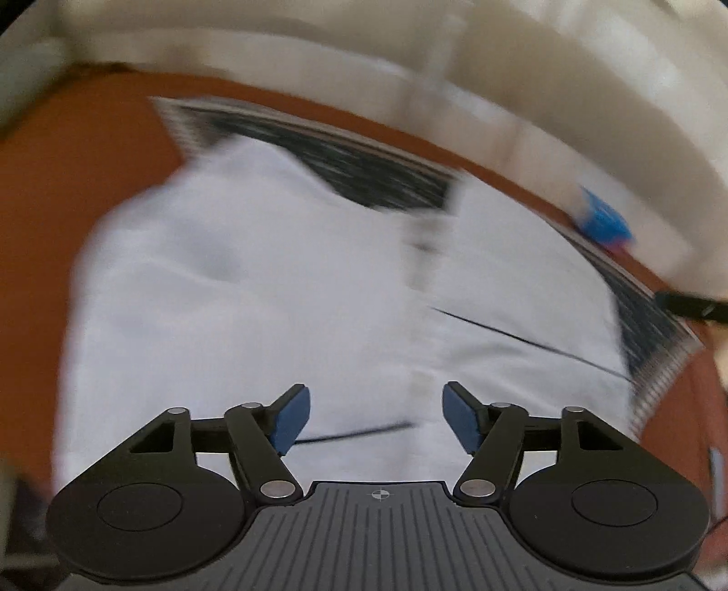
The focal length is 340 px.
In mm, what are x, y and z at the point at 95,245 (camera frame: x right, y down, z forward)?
(-275, -61, 242)

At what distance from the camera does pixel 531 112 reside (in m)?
0.460

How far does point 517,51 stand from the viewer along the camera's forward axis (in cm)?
37.7

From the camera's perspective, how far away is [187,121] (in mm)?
391

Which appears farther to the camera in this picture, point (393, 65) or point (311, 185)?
point (393, 65)

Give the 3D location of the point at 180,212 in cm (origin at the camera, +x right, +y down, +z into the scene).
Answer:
(-18.6, -9.0, 27.3)

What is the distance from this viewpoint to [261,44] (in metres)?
0.427

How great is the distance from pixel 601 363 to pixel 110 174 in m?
0.651

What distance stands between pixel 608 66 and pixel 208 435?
650 millimetres

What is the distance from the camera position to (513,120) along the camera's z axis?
0.480m

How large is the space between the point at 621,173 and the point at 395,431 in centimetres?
62.2

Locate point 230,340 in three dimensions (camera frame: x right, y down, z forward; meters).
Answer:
(-0.107, 0.024, 0.233)

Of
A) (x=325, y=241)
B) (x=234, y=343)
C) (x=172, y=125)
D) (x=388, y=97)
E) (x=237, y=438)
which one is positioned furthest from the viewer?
(x=388, y=97)

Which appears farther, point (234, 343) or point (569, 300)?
point (569, 300)

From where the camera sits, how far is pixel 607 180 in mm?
509

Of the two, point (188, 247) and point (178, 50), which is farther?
point (178, 50)

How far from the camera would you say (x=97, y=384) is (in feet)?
0.592

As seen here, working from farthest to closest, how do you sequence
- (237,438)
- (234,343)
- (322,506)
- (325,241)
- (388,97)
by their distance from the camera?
(388,97) → (325,241) → (234,343) → (237,438) → (322,506)

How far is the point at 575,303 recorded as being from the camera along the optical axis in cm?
38.5

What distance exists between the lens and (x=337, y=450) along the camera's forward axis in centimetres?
21.9

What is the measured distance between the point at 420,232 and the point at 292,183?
14.0 centimetres

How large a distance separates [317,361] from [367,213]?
16.0 centimetres

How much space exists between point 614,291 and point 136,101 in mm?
886
